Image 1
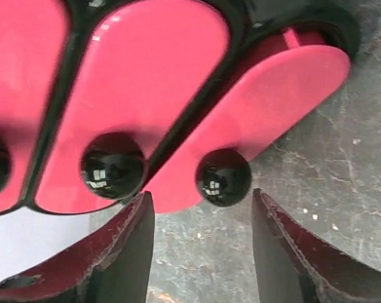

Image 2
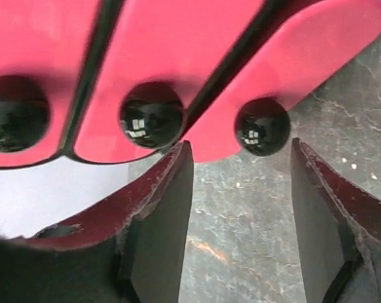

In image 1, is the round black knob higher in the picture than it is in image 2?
no
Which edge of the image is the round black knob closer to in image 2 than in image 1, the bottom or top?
top
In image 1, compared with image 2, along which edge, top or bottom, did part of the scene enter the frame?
top
